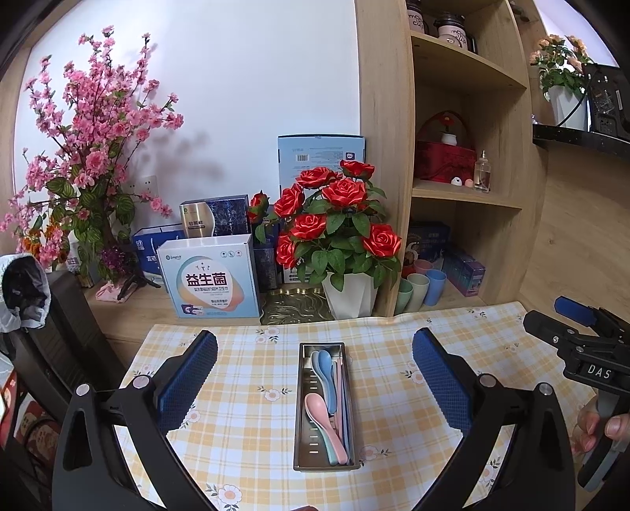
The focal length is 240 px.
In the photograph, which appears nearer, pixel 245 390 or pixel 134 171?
pixel 245 390

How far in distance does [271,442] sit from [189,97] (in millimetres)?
1013

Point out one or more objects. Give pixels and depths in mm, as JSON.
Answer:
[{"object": "metal tray", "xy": [305, 425], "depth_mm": 360}]

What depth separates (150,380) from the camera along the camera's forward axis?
0.063 metres

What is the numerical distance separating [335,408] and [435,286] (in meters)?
0.480

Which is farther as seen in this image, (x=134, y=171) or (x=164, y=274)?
(x=134, y=171)

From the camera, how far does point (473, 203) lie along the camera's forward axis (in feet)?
2.402

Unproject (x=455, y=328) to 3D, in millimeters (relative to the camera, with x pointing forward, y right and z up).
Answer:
(572, 396, -187)

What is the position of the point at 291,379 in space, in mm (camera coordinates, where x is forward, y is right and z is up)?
(460, -44, -245)

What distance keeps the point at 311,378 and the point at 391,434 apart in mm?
202

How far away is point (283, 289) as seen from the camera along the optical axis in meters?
0.803

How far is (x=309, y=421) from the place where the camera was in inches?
14.48

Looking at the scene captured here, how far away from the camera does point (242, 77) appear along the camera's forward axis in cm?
62.0

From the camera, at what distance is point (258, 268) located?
29.82 inches

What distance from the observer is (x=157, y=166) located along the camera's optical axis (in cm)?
72.7

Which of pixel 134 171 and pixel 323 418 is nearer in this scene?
pixel 323 418

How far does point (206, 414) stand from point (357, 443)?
0.284m

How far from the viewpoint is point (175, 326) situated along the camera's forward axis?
0.596 m
